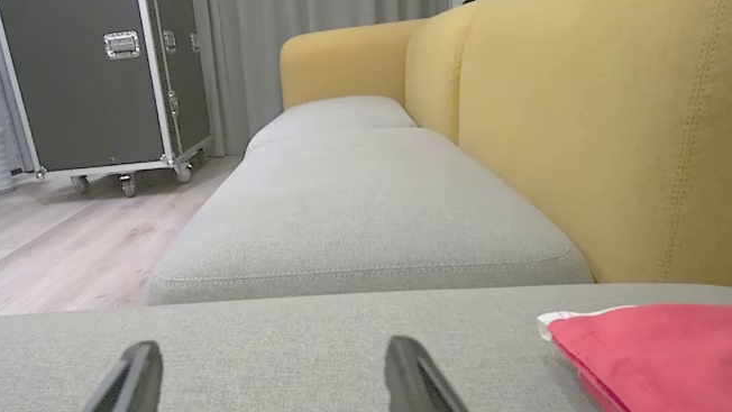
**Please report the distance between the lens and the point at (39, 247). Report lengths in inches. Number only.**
77.4

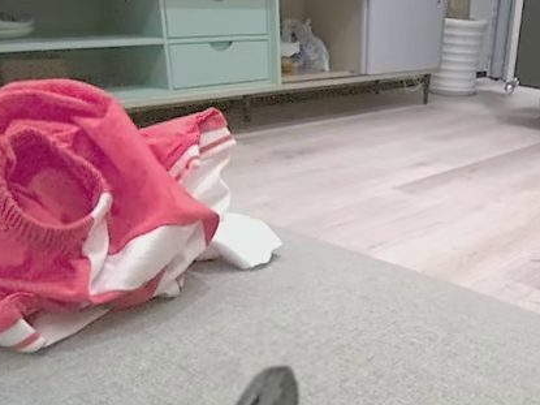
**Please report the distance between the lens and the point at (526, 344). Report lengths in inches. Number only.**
13.9

